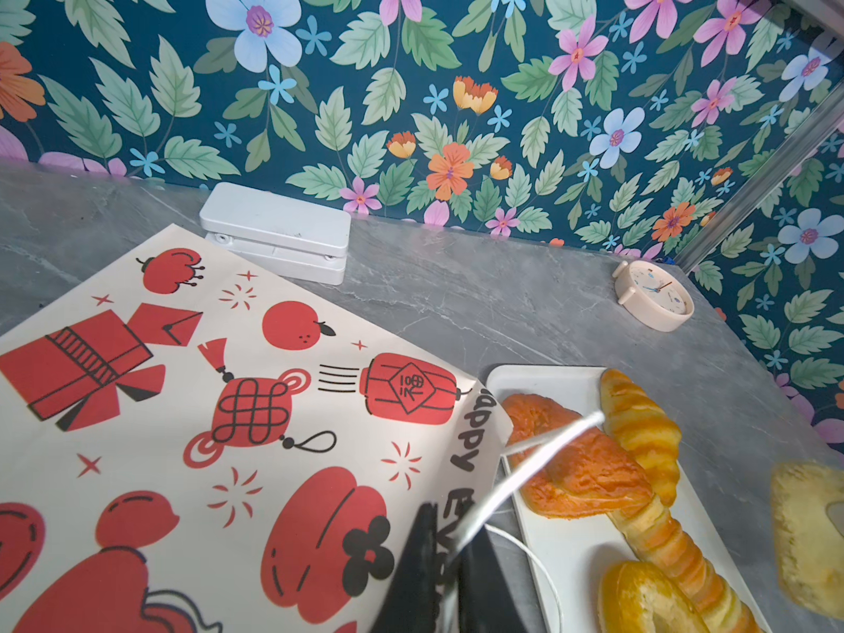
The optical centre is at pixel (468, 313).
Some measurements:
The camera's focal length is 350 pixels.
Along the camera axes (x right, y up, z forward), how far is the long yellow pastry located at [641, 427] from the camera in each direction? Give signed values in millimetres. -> (200, -105, 370)
